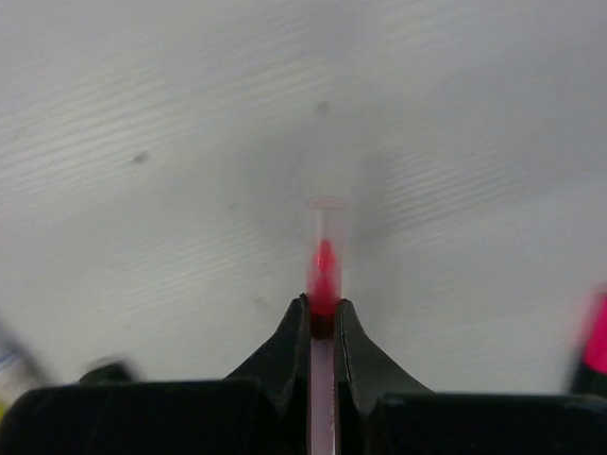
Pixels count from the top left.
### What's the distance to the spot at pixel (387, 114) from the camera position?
15 centimeters

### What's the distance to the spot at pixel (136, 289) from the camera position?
19 centimeters

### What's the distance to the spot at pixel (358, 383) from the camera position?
8 centimeters

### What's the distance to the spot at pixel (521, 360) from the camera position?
19 centimeters

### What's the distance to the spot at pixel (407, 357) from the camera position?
19 centimeters

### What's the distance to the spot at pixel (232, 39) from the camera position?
14 centimeters

